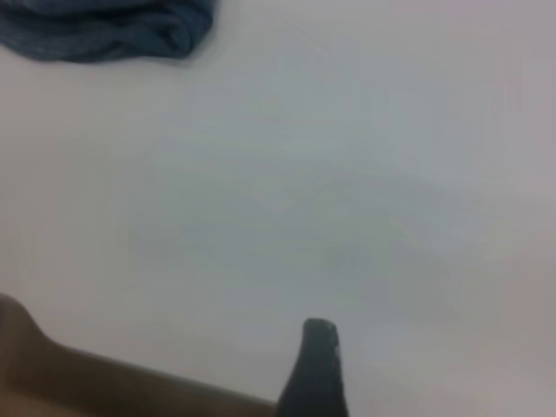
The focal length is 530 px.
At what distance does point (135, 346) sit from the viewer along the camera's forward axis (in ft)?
1.313

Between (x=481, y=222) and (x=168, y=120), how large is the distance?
0.291m

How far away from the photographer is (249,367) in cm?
39.0

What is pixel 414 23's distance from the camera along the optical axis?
1.780 feet

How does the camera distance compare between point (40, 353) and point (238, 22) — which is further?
point (238, 22)

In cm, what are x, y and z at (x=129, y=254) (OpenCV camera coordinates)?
(-11.8, 3.4, 43.5)

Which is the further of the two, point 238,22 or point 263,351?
point 238,22

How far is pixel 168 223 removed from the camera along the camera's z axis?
0.446 meters

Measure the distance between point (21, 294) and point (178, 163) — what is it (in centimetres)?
16.6

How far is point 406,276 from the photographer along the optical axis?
1.374ft

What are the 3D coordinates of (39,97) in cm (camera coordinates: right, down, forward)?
(-22.5, -11.1, 51.3)

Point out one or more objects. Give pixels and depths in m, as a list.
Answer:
- pants [112, 30]: 0.527 m

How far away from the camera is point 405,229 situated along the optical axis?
43.7 cm

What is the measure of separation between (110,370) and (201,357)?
67 mm

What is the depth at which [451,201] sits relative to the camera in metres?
0.449

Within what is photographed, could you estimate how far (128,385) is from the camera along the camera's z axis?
388 mm

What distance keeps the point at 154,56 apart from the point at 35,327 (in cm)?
28.0
